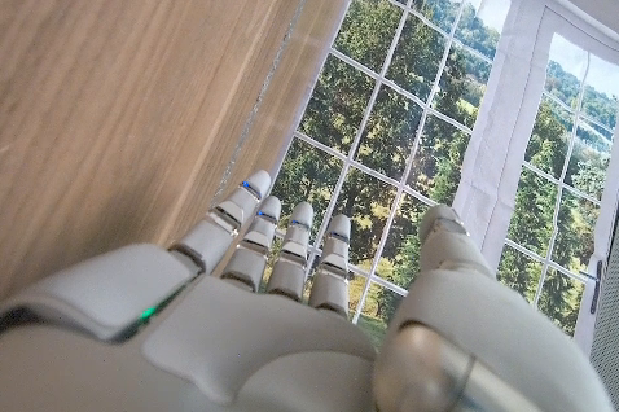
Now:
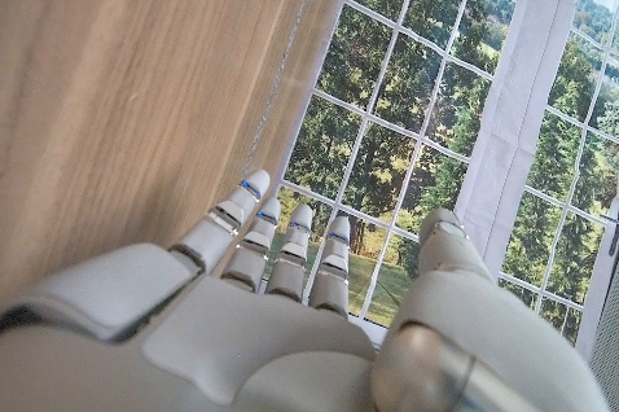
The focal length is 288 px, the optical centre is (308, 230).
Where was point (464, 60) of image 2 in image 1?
[444, 113]
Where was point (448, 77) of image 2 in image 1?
[429, 128]
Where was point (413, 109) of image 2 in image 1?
[395, 157]
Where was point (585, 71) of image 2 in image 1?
[558, 132]
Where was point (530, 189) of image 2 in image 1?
[510, 243]
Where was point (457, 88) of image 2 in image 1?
[438, 140]
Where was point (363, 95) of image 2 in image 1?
[345, 140]
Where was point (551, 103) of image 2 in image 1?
[527, 159]
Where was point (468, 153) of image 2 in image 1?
[448, 203]
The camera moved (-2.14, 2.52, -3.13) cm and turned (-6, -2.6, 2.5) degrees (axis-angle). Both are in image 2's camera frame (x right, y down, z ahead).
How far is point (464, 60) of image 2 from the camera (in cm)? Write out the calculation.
Match in image 1: (444, 113)
Lens distortion: small, but non-square pixels can throw off triangulation
Estimated depth ≈ 66.3 cm
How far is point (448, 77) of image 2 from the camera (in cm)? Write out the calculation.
Match in image 1: (429, 128)
Lens distortion: small, but non-square pixels can throw off triangulation
Estimated depth ≈ 65.7 cm
